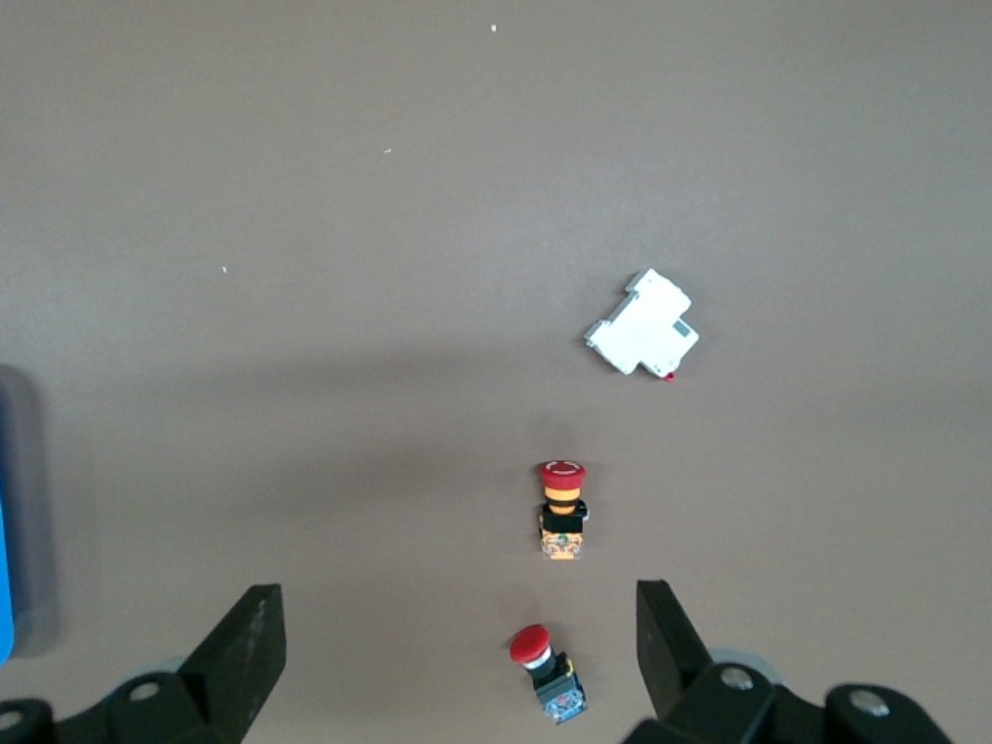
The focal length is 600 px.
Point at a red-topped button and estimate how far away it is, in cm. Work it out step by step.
Position in the image: (560, 473)
Opposite edges: (541, 475), (585, 475)
Span in pixels = 585 - 541 = 44 px
Actual span ~ 3.5 cm
Depth = focal length * actual span / span in pixels = 600 * 3.5 / 44 = 47.7 cm
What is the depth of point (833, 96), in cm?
48.2
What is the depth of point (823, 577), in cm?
53.2
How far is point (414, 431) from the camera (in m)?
0.514
